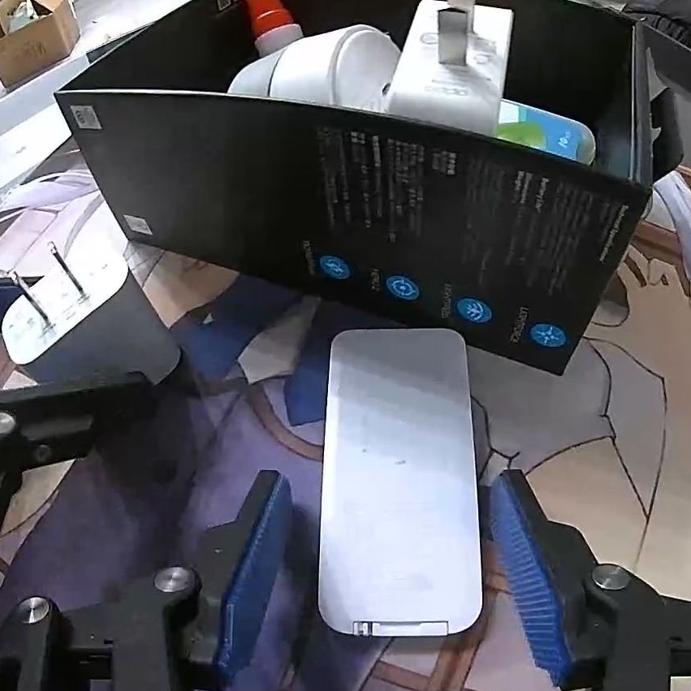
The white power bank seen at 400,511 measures 39 millimeters across.
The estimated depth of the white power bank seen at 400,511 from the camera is 119 millimeters.
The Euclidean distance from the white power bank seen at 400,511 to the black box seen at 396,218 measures 71 millimeters.
